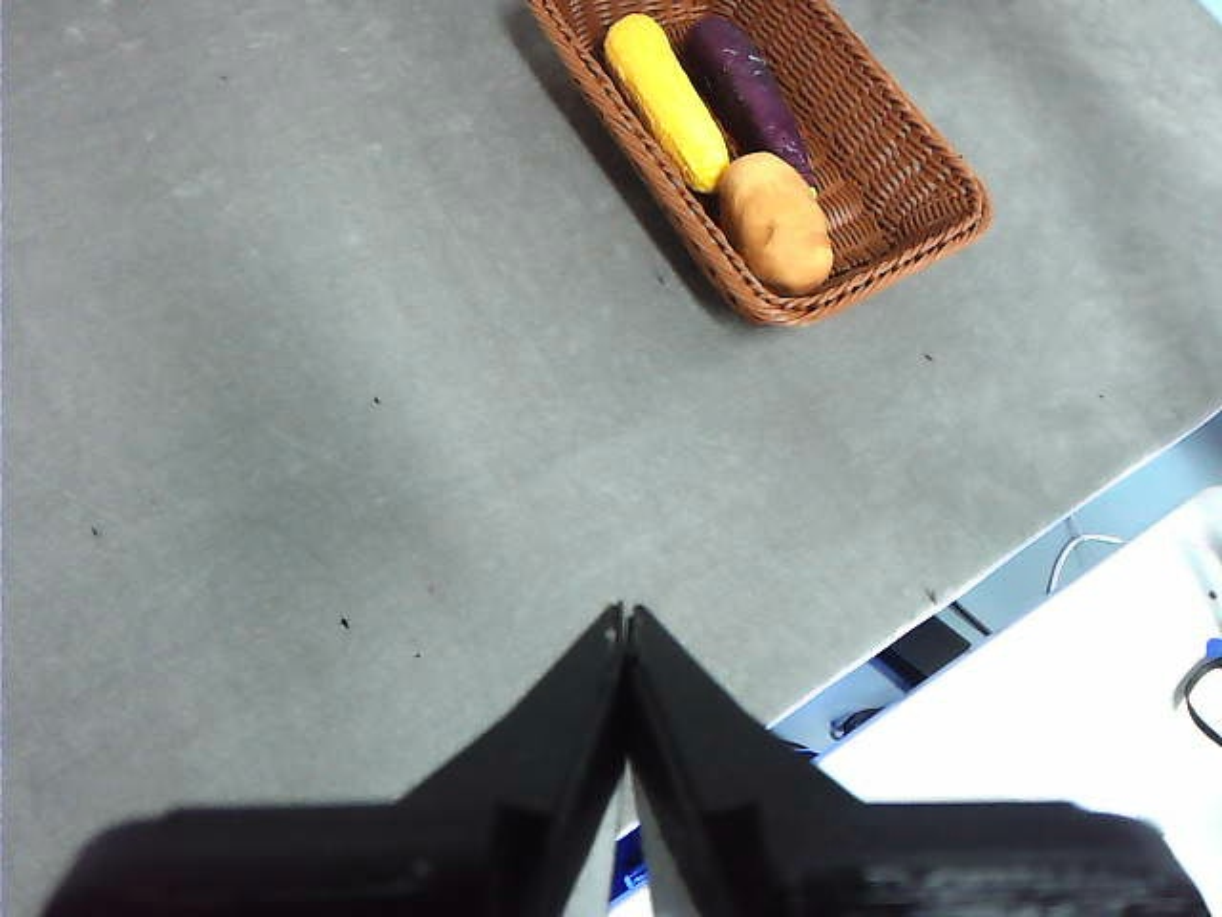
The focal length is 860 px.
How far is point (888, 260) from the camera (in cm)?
50.1
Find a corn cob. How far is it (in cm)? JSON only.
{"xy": [665, 100], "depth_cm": 54.0}
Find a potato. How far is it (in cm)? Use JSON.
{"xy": [776, 222], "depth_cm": 51.1}
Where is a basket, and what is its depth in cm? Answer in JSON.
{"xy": [898, 182], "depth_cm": 57.7}
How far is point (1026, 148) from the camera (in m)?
0.656
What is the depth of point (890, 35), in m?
0.673
